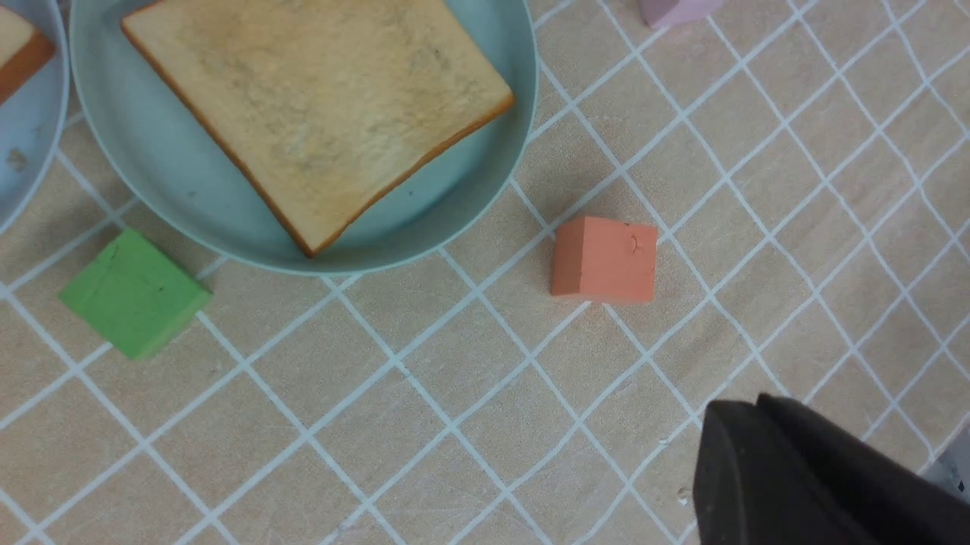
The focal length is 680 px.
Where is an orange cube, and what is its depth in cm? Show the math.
Location: (604, 262)
Edge pixels: (555, 254), (655, 266)
Size in the image = √((655 − 555)² + (266 − 254)²) = 101 px
Actual size ≈ 4.6 cm
Depth = focal length × actual size ÷ size in the image = 680 × 4.6 ÷ 101 = 31.0 cm
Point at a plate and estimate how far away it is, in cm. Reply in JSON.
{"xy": [170, 161], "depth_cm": 28.3}
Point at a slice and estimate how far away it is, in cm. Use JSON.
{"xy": [335, 88], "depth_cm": 28.7}
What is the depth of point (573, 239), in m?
0.309
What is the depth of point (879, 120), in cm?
39.0
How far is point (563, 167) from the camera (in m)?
0.334
